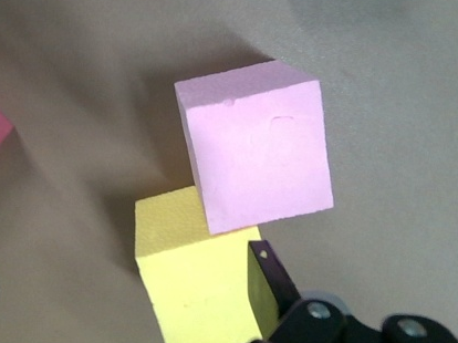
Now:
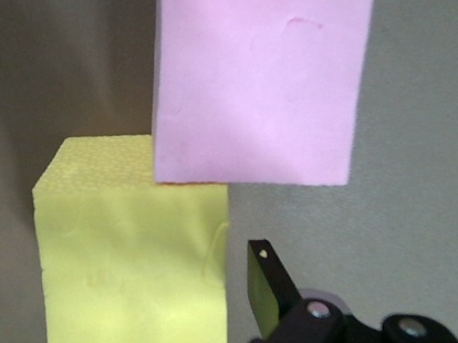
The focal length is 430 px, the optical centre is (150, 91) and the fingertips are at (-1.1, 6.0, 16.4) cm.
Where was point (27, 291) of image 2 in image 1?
[142, 317]
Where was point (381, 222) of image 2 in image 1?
[365, 220]
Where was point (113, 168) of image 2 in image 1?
[179, 226]
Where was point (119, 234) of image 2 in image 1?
[197, 271]
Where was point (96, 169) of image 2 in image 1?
[169, 229]
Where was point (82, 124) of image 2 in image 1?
[143, 185]
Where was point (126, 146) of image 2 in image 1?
[181, 201]
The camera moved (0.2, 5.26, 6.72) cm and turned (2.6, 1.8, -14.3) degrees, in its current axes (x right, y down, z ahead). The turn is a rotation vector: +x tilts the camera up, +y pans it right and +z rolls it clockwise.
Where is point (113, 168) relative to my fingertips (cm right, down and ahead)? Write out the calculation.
In image 1: (179, 226)
Lens distortion: small
Without the rotation = (179, 226) rotated by (-2.6, -1.8, 14.3) degrees = (129, 249)
Disparity in y = 249 − 168 = 81 px
Pixels from centre = 249 − 91 = 158 px
Depth = (focal length × move down − pixels from centre × move ahead) ÷ disparity = (430 × 5.26 − 158 × 6.72) ÷ 81 = (2261.8 − 1061.76) ÷ 81 = 1200.04 ÷ 81 = 14.8 cm
Right of the camera = (x − centre x) × depth ÷ focal length = (113 − 150) × 14.8 ÷ 430 = -1.3 cm
Down from the camera = (y − centre y) × depth ÷ focal length = (168 − 91) × 14.8 ÷ 430 = 2.7 cm
Offset = (right, down, depth) − fingertips = (-1.3, 2.7, 14.8) − (-1.1, 6.0, 16.4) = (-0.2, -3.3, -1.6) cm
Would closing now pinch that exact spot? no
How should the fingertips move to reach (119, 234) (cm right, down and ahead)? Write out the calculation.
In image 1: (197, 271)
Lens distortion: small
Without the rotation = (197, 271) rotated by (-2.6, -1.8, 14.3) degrees = (135, 298)
Disparity in y = 298 − 234 = 64 px
Pixels from centre = 298 − 91 = 207 px
Depth = (focal length × move down − pixels from centre × move ahead) ÷ disparity = (430 × 5.26 − 207 × 6.72) ÷ 64 = (2261.8 − 1391.04) ÷ 64 = 870.76 ÷ 64 = 13.6 cm
Right of the camera = (x − centre x) × depth ÷ focal length = (119 − 150) × 13.6 ÷ 430 = -1.0 cm
Down from the camera = (y − centre y) × depth ÷ focal length = (234 − 91) × 13.6 ÷ 430 = 4.5 cm
Offset = (right, down, depth) − fingertips = (-1.0, 4.5, 13.6) − (-1.1, 6.0, 16.4) = (0.1, -1.5, -2.8) cm
Would closing now pinch that exact spot? maybe
